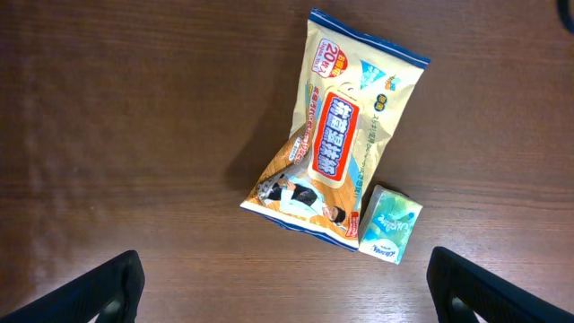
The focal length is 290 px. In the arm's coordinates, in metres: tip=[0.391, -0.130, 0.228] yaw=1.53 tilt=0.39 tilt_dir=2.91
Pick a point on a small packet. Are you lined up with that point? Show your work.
Small packet: pixel (391, 214)
Where the gripper would land: (271, 182)
Gap right in the image ≈ 0.132 m
Gap up in the image ≈ -0.038 m
Image right, in the arm's axes = (cos(yaw), sin(yaw)) = (cos(1.53), sin(1.53)) = (0.041, 0.999)
Image up, in the arm's axes = (-sin(yaw), cos(yaw)) = (-0.999, 0.041)
Move = gap right × image right + gap up × image up = 0.132 × (0.041, 0.999) + (-0.038) × (-0.999, 0.041) = (0.043, 0.130) m
New position = tip + move = (0.391, -0.130) + (0.043, 0.130) = (0.434, 0.000) m
Length of the move = √(0.043² + 0.130²) = 0.137 m
Lined up (within 0.02 m)? 0.137 ≥ 0.02, so no
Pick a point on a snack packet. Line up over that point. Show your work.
Snack packet: pixel (361, 73)
Where the gripper would land: (271, 182)
Gap right in the image ≈ 0.093 m
Gap up in the image ≈ 0.111 m
Image right, in the arm's axes = (cos(yaw), sin(yaw)) = (cos(1.53), sin(1.53)) = (0.041, 0.999)
Image up, in the arm's axes = (-sin(yaw), cos(yaw)) = (-0.999, 0.041)
Move = gap right × image right + gap up × image up = 0.093 × (0.041, 0.999) + 0.111 × (-0.999, 0.041) = (-0.107, 0.097) m
New position = tip + move = (0.391, -0.130) + (-0.107, 0.097) = (0.284, -0.033) m
Length of the move = √((-0.107)² + 0.097²) = 0.144 m
Already lined up (within 0.02 m)? 0.144 ≥ 0.02, so no
